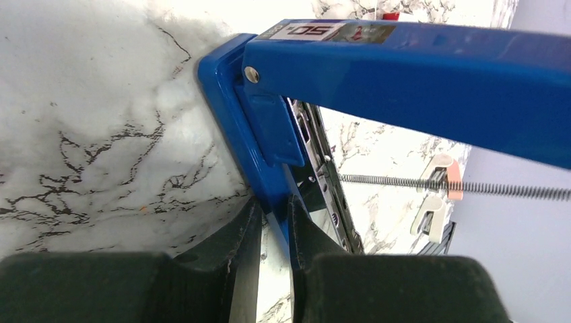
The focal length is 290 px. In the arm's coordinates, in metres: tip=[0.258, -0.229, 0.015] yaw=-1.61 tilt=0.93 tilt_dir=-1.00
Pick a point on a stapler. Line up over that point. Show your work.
Stapler: at (409, 75)
Where the gripper would land: (261, 195)
Offset right in the image ≈ -0.020 m (measured in the arm's xy plane; from this camera angle, the point appears right of the landing spot)
Offset up in the image ≈ 0.067 m
Image right, in the arm's axes = (cos(yaw), sin(yaw)) = (cos(-1.61), sin(-1.61)) = (-0.039, -0.999)
Image up, in the arm's axes = (-sin(yaw), cos(yaw)) = (0.999, -0.039)
Move = offset right × image right + offset up × image up = -0.020 × (-0.039, -0.999) + 0.067 × (0.999, -0.039) = (0.068, 0.017) m
Goal = tip + move = (0.258, -0.229) + (0.068, 0.017) = (0.326, -0.212) m
Distance to move = √(0.068² + 0.017²) = 0.070 m
Lined up before moving (within 0.02 m)? 0.070 ≥ 0.02, so no
